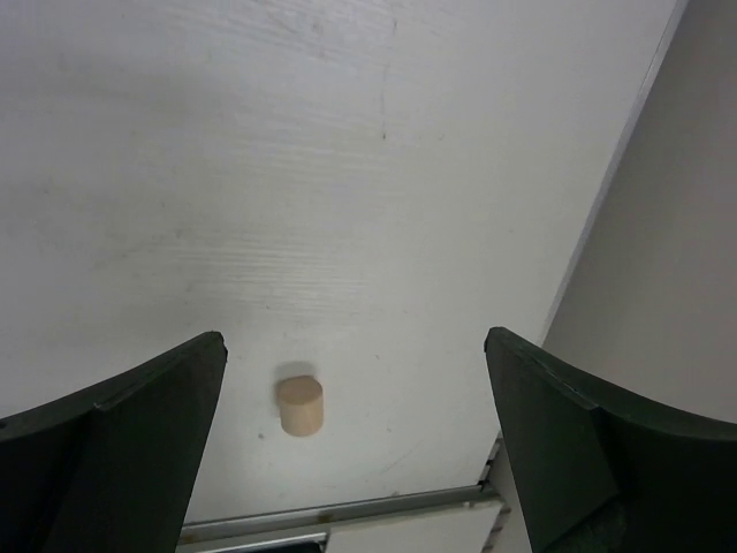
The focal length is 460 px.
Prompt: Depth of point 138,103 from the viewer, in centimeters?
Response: 21.6 cm.

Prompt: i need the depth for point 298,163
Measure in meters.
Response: 0.254 m.

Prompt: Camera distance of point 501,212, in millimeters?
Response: 316 mm.

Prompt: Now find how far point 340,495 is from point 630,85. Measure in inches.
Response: 15.3 in.

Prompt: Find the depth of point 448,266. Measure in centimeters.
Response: 32.2 cm.

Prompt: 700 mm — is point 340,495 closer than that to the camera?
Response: Yes.

